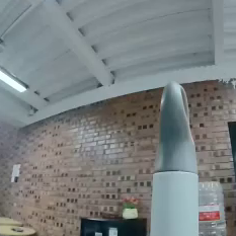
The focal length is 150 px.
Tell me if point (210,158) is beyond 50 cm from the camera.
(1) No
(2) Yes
(2)
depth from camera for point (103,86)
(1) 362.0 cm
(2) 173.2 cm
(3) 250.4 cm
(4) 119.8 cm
(3)
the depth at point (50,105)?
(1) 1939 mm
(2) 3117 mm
(2)
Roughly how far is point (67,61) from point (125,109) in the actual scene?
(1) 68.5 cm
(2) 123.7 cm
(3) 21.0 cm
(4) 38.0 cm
(2)
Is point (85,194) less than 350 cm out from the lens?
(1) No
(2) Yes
(2)
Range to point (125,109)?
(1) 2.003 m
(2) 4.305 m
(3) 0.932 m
(1)
